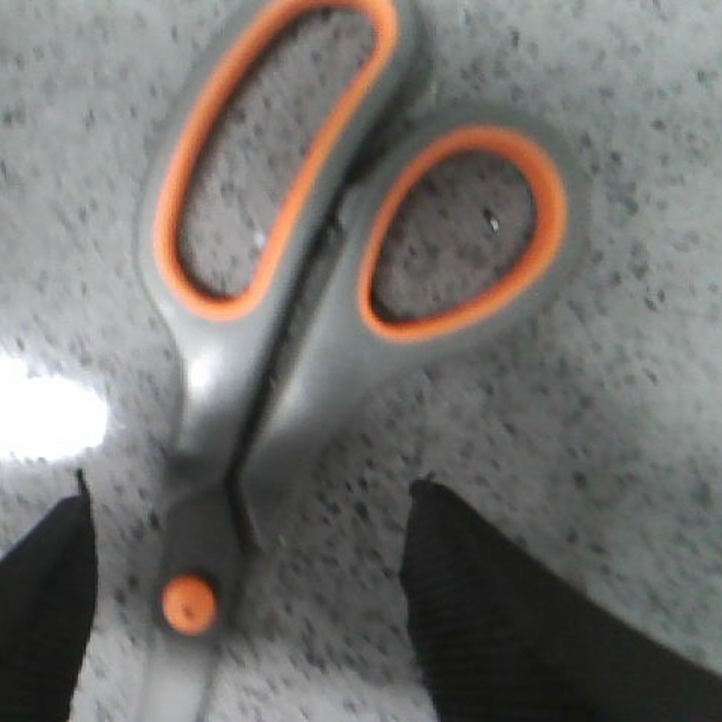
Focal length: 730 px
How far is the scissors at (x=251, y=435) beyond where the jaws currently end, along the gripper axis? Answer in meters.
0.026 meters
